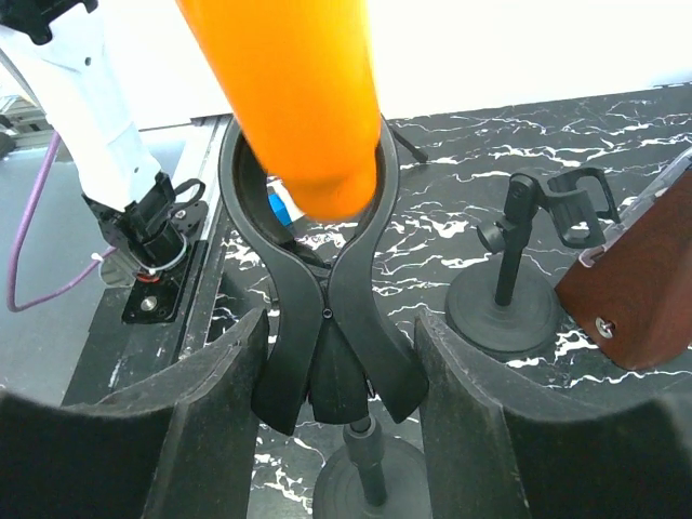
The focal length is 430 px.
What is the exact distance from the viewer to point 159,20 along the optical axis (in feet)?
2.034

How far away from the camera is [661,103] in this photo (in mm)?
600

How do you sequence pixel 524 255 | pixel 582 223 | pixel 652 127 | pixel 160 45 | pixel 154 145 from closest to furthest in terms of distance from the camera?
pixel 582 223, pixel 524 255, pixel 652 127, pixel 160 45, pixel 154 145

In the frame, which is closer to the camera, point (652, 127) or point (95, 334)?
point (95, 334)

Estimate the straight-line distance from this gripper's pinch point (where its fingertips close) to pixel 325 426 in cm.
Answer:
29.4

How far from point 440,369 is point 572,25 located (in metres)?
0.686

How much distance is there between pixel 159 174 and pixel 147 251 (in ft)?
0.349

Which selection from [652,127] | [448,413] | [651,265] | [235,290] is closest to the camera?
[448,413]

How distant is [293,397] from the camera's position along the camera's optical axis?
120 millimetres

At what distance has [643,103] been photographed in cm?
60.5

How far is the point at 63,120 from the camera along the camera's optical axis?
0.355 meters

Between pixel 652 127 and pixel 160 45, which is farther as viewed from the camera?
pixel 160 45

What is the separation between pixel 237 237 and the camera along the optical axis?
22.57 inches

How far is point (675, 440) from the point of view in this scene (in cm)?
3.7

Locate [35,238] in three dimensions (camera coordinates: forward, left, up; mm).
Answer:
(645, 479, 39)

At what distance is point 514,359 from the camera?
417 millimetres

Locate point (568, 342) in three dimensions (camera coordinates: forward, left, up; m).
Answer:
(0.419, -0.220, -0.078)

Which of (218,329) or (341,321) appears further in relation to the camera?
(218,329)

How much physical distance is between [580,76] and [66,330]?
824mm

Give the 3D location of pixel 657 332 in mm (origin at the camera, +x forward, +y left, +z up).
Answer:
(349, -259, -57)

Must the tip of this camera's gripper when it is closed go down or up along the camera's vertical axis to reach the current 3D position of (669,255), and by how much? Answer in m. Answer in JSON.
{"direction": "up", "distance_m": 0.026}

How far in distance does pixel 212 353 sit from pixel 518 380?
7.0cm

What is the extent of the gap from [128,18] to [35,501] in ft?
2.480

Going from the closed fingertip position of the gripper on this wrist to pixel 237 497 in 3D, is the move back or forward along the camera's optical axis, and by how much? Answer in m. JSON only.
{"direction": "back", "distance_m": 0.045}

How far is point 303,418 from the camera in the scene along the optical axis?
415mm

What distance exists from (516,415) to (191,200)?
602 millimetres

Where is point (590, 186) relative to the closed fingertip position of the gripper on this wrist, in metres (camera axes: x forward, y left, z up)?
(0.134, -0.166, 0.072)
